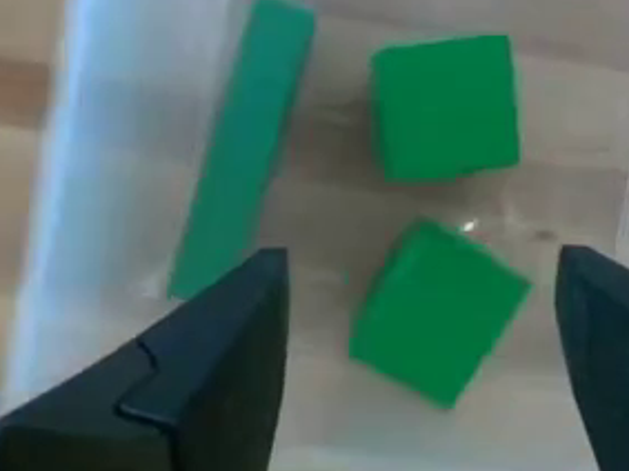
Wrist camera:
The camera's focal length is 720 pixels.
Prompt: Not the length, the width: how wide is the small green block located at (x=445, y=83) (centimeters)?
Response: 3.1cm

